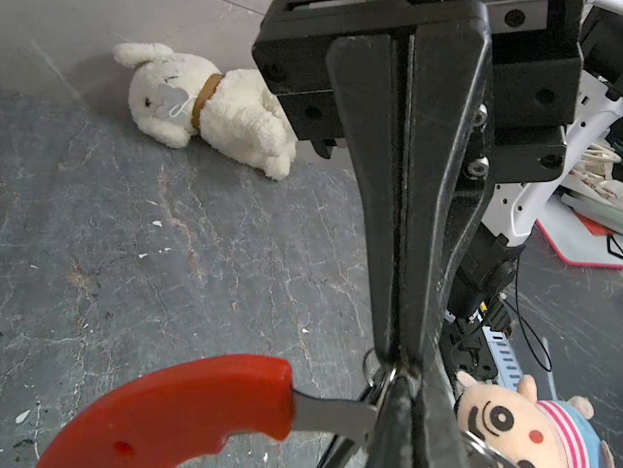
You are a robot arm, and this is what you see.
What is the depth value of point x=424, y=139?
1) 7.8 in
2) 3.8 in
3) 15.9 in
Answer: 2
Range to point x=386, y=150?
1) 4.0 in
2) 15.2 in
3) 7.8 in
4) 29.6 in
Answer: 1
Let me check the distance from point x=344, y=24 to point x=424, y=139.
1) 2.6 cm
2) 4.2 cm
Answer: 2
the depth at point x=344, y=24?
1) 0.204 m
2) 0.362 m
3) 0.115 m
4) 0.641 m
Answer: 3
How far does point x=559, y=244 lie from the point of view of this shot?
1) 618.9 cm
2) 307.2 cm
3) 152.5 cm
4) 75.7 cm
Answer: 4
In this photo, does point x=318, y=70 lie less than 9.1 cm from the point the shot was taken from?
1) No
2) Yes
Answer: 1
